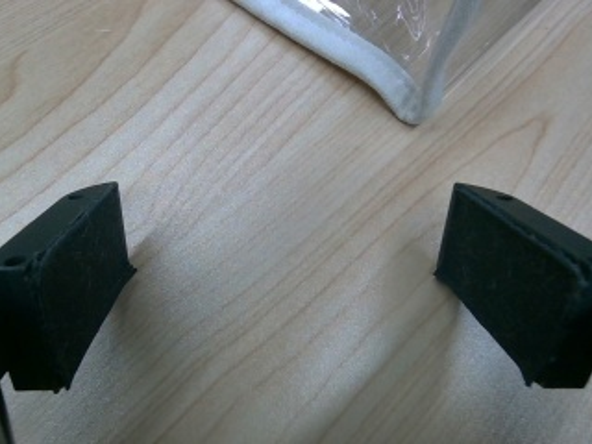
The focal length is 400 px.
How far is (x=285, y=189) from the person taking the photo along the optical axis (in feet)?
0.372

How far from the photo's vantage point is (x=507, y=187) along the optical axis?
0.121m

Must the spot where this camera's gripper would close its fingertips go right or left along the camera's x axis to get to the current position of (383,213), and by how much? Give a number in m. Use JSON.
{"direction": "right", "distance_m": 0.029}

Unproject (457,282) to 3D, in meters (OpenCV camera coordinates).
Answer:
(0.035, 0.013, 0.092)

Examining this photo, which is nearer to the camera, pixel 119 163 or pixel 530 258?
pixel 530 258

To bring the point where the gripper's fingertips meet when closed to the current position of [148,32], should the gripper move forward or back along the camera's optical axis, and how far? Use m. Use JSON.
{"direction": "forward", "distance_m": 0.024}

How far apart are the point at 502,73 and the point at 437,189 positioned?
5.3cm

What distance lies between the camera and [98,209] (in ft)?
0.260

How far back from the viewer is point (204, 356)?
0.093 metres

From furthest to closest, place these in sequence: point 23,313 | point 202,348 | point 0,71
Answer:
point 0,71
point 202,348
point 23,313

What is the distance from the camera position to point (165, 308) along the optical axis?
9.7cm

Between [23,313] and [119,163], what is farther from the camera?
[119,163]

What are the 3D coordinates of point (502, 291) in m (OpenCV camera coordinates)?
(0.038, 0.013, 0.078)

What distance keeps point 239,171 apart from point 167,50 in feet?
0.171

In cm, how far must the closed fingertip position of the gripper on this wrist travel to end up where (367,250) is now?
2.7

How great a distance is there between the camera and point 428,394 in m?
0.095

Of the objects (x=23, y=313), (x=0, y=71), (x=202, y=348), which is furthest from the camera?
(x=0, y=71)

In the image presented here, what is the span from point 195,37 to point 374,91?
2.46 inches

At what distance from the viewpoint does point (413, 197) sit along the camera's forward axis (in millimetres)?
116

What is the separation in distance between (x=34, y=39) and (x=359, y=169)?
0.380ft

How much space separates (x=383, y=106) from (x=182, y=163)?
65 mm

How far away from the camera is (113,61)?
0.412 ft

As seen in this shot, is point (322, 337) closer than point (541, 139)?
Yes

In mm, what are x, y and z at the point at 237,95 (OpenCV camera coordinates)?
(-18, -40, 125)

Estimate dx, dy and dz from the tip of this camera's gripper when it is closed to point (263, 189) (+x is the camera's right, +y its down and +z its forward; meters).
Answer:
(-0.004, -0.005, 0.005)

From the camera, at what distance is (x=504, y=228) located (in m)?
0.077

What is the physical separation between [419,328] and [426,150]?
0.053 metres
